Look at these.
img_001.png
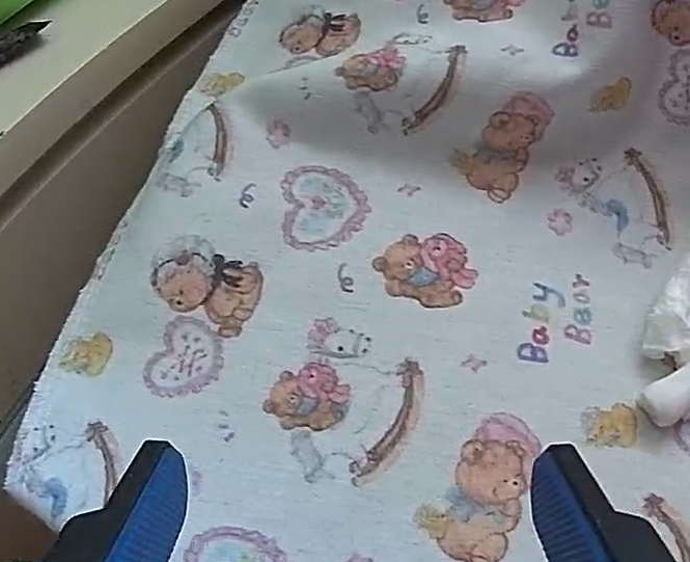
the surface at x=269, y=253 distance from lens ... 8 inches.
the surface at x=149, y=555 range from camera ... 4 inches.
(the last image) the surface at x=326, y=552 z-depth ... 6 inches.
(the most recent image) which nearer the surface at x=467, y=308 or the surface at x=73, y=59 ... The surface at x=467, y=308.
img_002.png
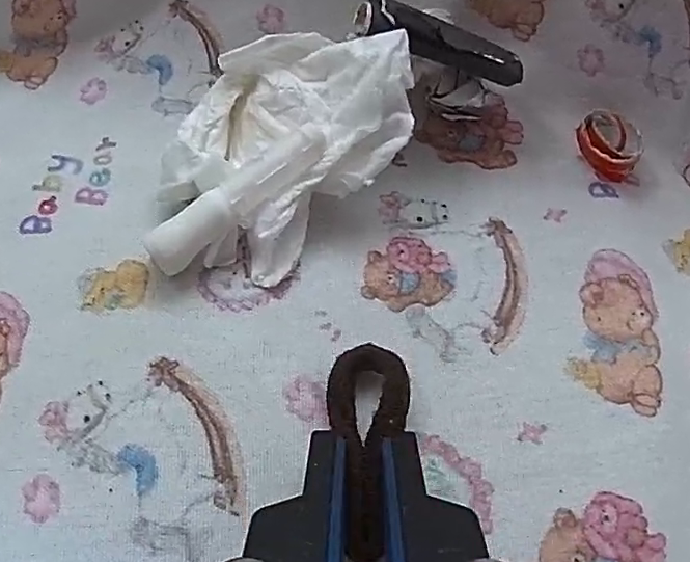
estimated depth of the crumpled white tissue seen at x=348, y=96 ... 6 inches.
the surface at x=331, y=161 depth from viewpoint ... 6 inches.
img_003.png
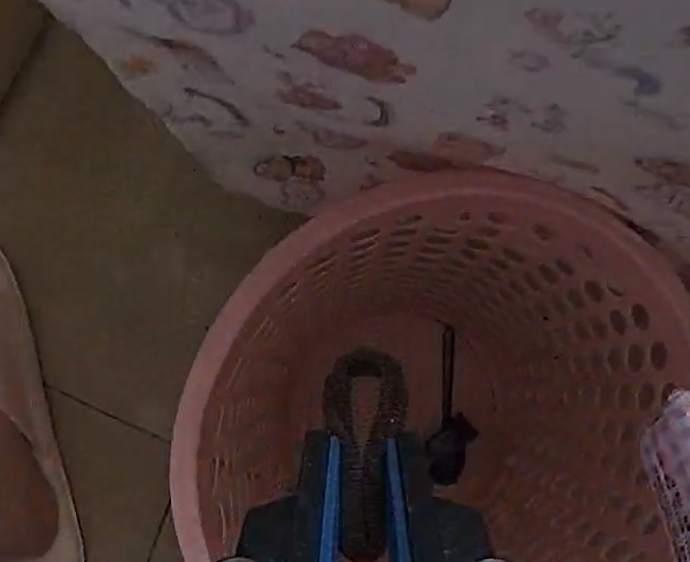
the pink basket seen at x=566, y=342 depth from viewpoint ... 14 inches.
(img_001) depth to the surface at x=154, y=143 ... 13 inches.
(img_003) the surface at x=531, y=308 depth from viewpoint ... 14 inches.
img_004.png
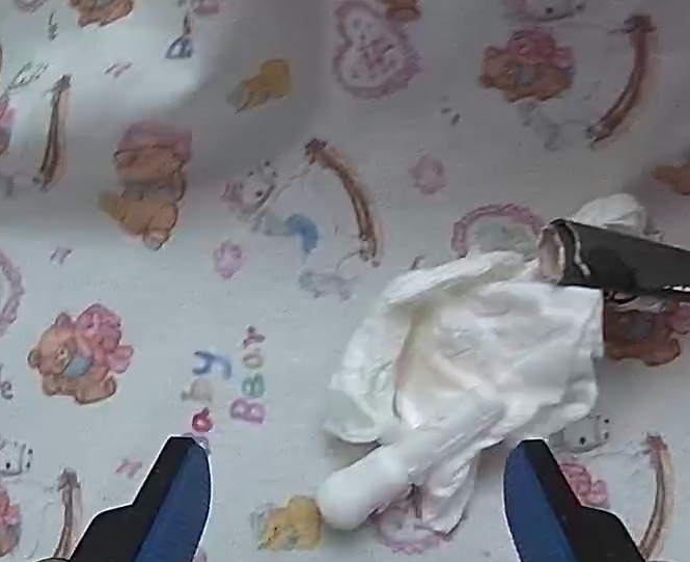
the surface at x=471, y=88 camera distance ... 6 inches.
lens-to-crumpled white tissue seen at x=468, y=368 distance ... 6 inches.
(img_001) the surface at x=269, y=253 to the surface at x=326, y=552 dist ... 4 inches.
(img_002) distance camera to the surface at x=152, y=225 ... 7 inches.
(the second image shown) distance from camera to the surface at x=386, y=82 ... 6 inches.
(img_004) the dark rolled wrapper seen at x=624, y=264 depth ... 6 inches.
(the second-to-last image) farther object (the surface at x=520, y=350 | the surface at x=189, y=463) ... The surface at x=520, y=350.
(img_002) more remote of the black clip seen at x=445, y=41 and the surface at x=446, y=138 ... The surface at x=446, y=138.
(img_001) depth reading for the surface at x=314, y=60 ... 9 inches.
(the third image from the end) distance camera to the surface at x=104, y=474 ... 5 inches.
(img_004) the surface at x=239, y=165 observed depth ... 7 inches.
